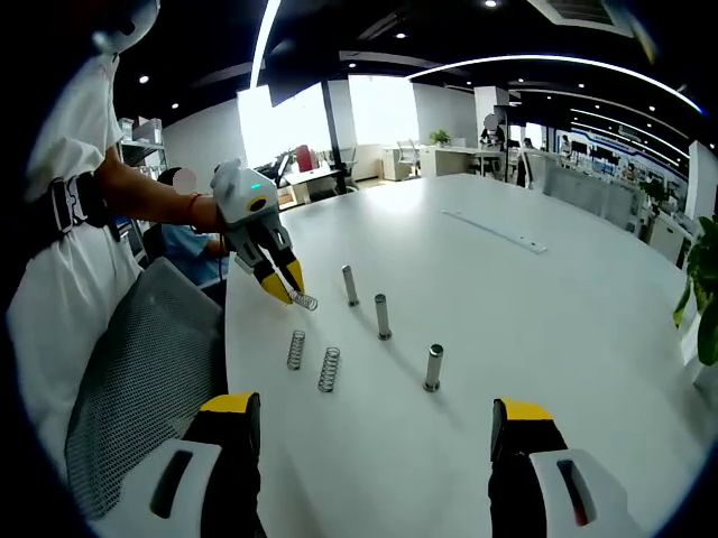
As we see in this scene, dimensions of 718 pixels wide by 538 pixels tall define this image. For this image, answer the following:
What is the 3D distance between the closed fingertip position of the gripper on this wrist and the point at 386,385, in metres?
0.107

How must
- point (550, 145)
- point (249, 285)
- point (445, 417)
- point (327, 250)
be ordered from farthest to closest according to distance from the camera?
point (550, 145) > point (327, 250) > point (249, 285) > point (445, 417)

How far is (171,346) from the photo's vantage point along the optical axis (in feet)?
0.710

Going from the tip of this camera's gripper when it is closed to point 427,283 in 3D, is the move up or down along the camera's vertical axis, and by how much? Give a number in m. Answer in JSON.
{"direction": "up", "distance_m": 0.066}

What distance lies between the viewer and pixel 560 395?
0.553 feet

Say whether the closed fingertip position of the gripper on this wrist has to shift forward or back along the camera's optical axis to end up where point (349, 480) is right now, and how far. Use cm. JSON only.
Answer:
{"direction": "forward", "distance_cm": 2.1}

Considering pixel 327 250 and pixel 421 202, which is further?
pixel 421 202

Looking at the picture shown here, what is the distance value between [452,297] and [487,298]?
5.2cm

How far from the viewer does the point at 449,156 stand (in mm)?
3464

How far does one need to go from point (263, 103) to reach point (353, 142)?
1.970 meters

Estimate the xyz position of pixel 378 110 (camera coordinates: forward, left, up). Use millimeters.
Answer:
(3879, -200, 3577)

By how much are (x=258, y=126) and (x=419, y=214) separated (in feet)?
13.760

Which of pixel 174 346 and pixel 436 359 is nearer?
pixel 436 359

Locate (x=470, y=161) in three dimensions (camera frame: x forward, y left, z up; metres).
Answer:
(3.659, -1.870, 2.282)

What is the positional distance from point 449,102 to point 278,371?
630.4cm

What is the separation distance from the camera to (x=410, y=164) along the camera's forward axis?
13.288 ft

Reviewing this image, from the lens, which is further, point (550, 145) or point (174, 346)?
point (550, 145)

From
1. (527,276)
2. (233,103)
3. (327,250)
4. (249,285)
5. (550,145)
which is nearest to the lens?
(527,276)

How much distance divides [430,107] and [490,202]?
522.5 cm

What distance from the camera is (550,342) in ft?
0.742

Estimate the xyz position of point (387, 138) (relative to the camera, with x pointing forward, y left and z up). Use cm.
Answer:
(426.3, -39.2, 307.6)

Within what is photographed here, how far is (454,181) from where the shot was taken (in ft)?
3.169

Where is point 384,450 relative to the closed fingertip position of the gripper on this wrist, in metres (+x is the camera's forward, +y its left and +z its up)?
(0.043, -0.009, -0.079)

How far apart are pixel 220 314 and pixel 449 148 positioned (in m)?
4.096

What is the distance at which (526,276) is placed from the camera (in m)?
0.339

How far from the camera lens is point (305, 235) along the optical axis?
0.575 m

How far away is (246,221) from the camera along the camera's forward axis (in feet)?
0.898
